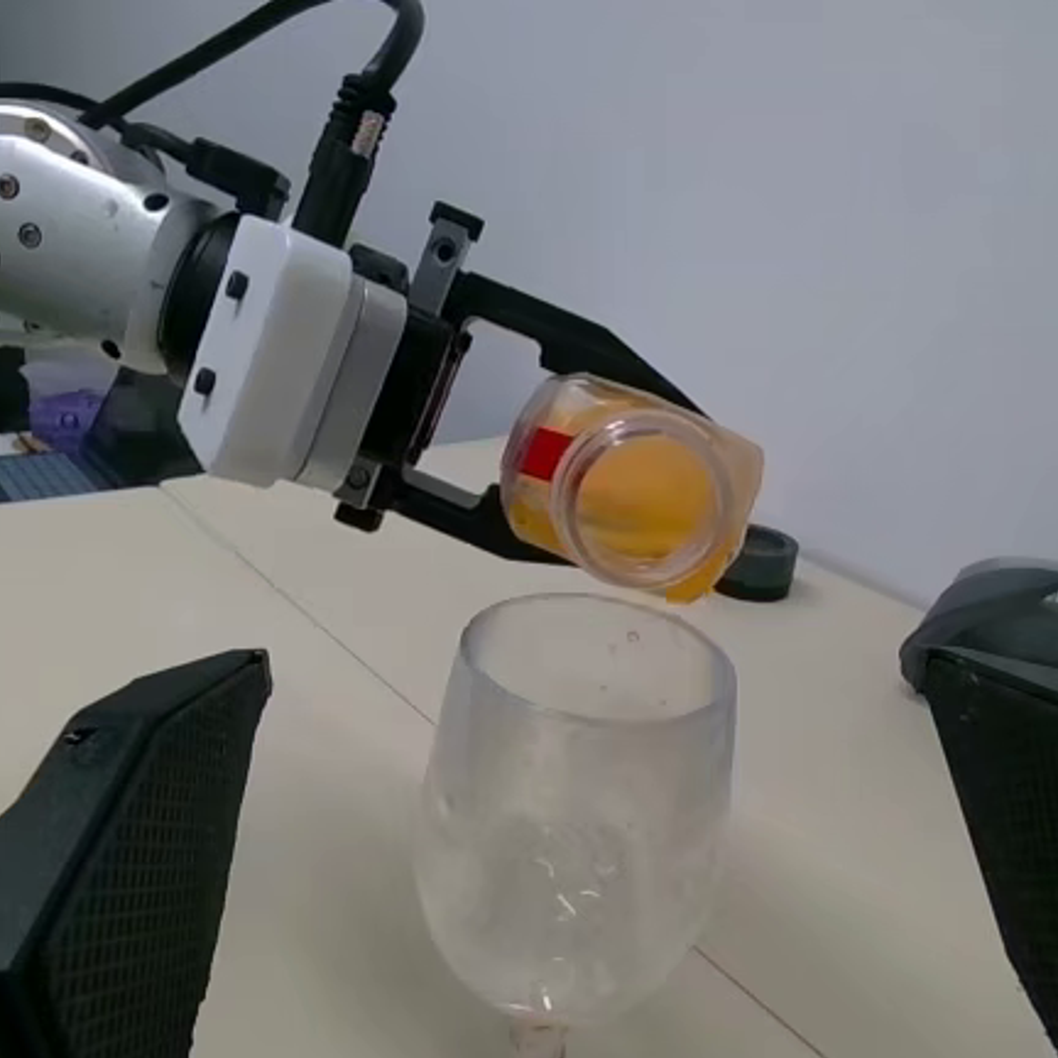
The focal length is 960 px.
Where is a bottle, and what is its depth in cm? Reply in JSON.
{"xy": [620, 483], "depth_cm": 21.1}
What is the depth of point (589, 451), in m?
0.21
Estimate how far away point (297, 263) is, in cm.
18.0
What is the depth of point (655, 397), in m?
0.22
